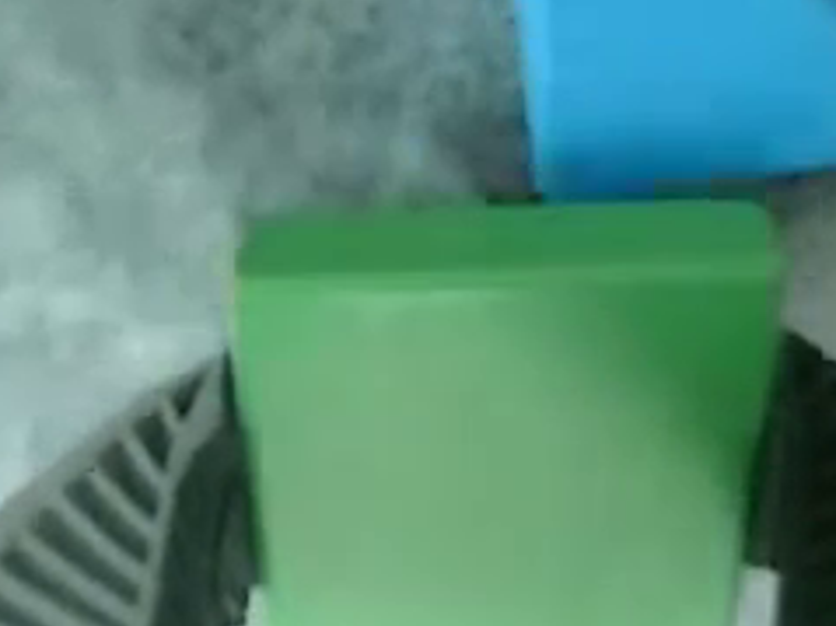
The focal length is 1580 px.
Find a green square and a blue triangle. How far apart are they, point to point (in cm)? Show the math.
Green square: at (505, 403), depth ≈ 11.4 cm
Blue triangle: at (701, 54), depth ≈ 11.3 cm
Gap across the image ≈ 2.9 cm
Depth gap = 11.4 − 11.3 = 0.1 cm
Distance = √(gap across the image² + depth gap²) = √(2.9² + 0.1²) = 2.9 cm
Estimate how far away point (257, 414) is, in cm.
11.4
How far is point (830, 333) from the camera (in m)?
0.140
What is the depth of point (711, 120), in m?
0.116
